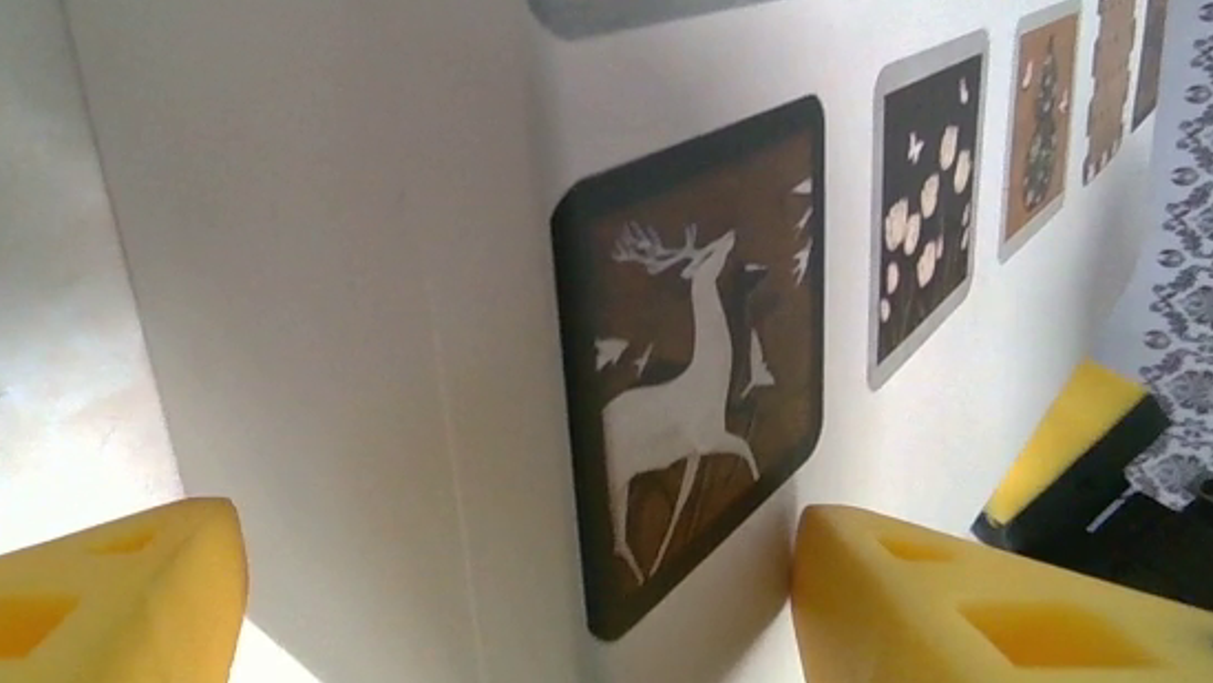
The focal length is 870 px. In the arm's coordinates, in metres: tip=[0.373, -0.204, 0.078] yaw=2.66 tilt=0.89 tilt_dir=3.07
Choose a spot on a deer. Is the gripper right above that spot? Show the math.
Deer: pixel (663, 423)
Spot straight below the gripper: (516, 547)
Offset right in the image ≈ -0.009 m (measured in the arm's xy plane; from this camera angle, the point appears right of the landing spot)
Offset up in the image ≈ 0.021 m
Image right, in the arm's axes = (cos(yaw), sin(yaw)) = (cos(2.66), sin(2.66)) = (-0.886, 0.463)
Image up, in the arm's axes = (-sin(yaw), cos(yaw)) = (-0.463, -0.886)
Move = offset right · image right + offset up · image up = -0.009 · (-0.886, 0.463) + 0.021 · (-0.463, -0.886) = (-0.002, -0.023) m
Goal = tip + move = (0.373, -0.204) + (-0.002, -0.023) = (0.371, -0.227) m
Length of the move = √((-0.002)² + (-0.023)²) = 0.023 m
Lined up (within 0.02 m)? 0.023 ≥ 0.02, so no
